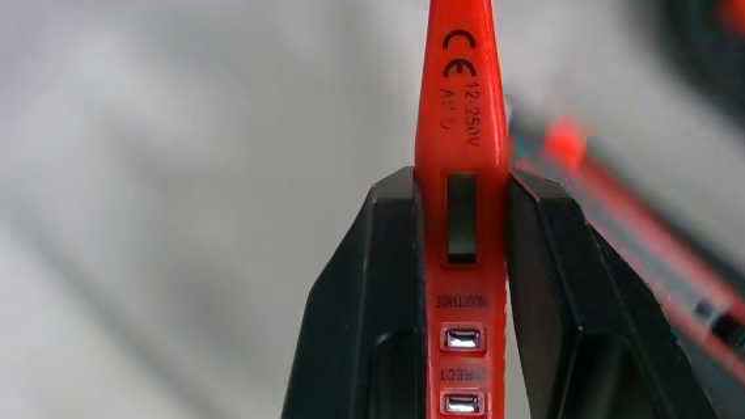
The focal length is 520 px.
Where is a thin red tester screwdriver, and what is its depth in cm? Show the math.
Position in the image: (461, 130)
Edge pixels: (417, 137), (507, 137)
Size in pixels = 507 - 417 = 90 px
Physical size: about 1.6 cm
Distance from the camera = focal length * physical size / size in pixels = 520 * 1.6 / 90 = 9.2 cm
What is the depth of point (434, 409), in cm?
9.9
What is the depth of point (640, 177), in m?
0.14
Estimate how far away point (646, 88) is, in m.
0.14
